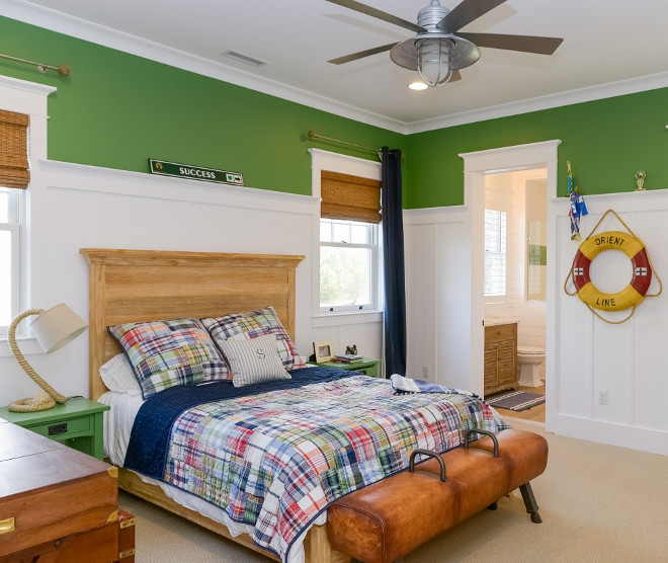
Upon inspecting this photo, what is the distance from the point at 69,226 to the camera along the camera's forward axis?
3.53 meters

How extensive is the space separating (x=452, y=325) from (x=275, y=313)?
194 centimetres

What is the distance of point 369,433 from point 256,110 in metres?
2.80

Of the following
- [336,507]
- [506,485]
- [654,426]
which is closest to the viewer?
[336,507]

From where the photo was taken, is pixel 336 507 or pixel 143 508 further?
pixel 143 508

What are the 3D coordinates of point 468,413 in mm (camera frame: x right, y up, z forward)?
(724, -713, 3291)

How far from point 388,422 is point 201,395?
1040 mm

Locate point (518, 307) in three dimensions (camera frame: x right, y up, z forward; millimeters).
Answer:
(2216, -310, 7312)

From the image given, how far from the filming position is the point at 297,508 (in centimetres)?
235

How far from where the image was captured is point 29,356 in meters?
3.37

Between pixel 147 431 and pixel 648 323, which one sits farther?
pixel 648 323

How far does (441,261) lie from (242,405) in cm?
311

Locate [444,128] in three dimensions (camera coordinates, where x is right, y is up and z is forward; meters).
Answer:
(1.03, 1.42, 5.65)

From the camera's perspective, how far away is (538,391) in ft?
21.6

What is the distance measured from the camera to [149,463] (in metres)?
3.05

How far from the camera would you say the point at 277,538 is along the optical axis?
2377mm

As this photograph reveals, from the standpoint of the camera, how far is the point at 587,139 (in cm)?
478

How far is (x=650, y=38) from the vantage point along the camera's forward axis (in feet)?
12.2

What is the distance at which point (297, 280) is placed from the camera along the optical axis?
16.0 ft

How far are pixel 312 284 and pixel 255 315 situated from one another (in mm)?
897

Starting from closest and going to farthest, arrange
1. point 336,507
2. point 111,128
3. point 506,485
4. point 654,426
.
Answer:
point 336,507 < point 506,485 < point 111,128 < point 654,426

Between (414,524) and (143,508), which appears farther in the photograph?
(143,508)

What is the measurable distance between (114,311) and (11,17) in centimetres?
171
